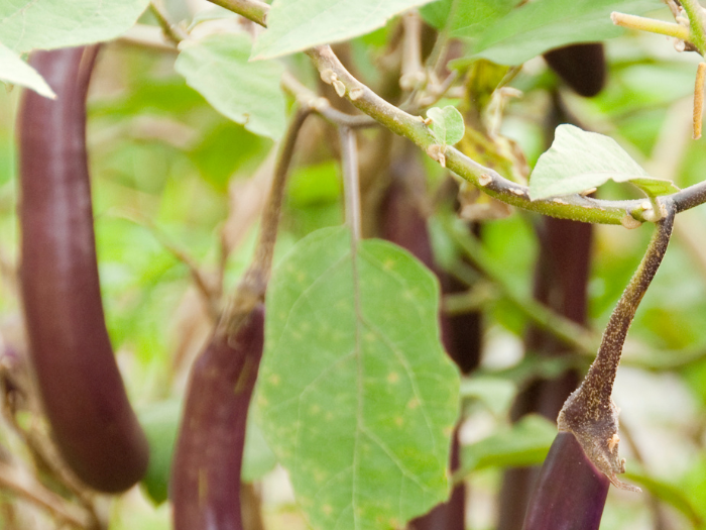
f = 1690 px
depth from camera for the thorny stem at (602, 372)
Answer in a sentence.
The camera is separated from the thorny stem at (602, 372) by 471 millimeters.

How far is the thorny stem at (602, 372) located from the green leaf at (358, 387)? Answer in a sentence.
The direct distance between the thorny stem at (602, 372) and the green leaf at (358, 387) works out to 127 millimeters.

In this picture, how far from the camera is the green leaf at (358, 387)? Answer in a sentence.
The green leaf at (358, 387) is at a depth of 571 millimeters.

